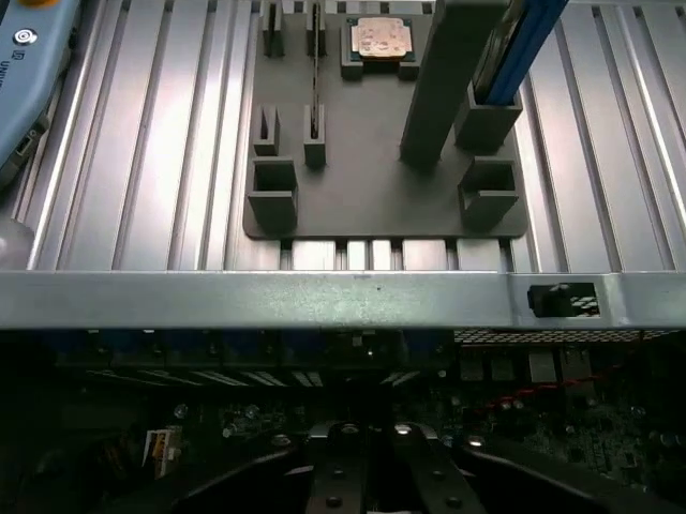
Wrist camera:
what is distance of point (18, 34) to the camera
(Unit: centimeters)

Approximately 32.4 centimeters.

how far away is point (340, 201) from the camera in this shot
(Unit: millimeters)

Depth: 316 millimeters.

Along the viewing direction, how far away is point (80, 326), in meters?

Estimated at 0.113 meters.

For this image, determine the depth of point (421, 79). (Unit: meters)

It's about 0.251 meters away.

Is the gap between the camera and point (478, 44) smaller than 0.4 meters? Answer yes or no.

Yes.

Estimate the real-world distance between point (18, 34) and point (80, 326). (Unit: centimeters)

It's about 33.8 centimeters.

